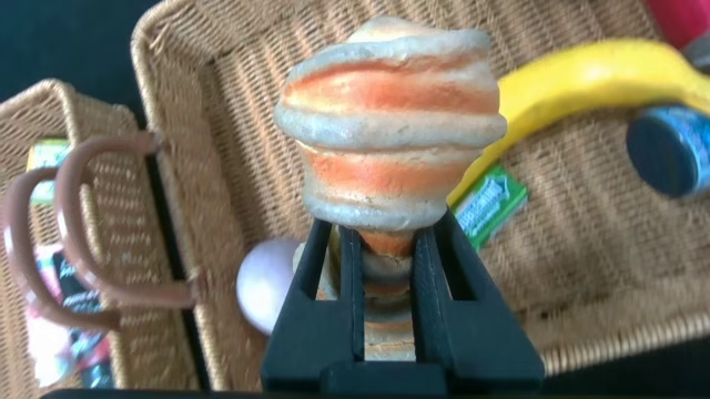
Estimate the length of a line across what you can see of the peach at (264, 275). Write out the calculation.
Real span ≈ 5.6 cm
Edge pixels: (250, 321), (277, 238)
Span in pixels = √((277 - 250)² + (321 - 238)²) = 87 px
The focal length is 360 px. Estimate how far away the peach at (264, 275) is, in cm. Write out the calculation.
Distance from the camera = focal length × real span / span in pixels = 360 × 5.6 / 87 = 23.2 cm
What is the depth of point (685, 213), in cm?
21.1
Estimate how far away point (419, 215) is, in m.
0.092
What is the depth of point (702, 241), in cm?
20.7
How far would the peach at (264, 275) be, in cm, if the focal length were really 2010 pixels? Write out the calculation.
Distance from the camera = focal length × real span / span in pixels = 2010 × 5.6 / 87 = 129.4 cm
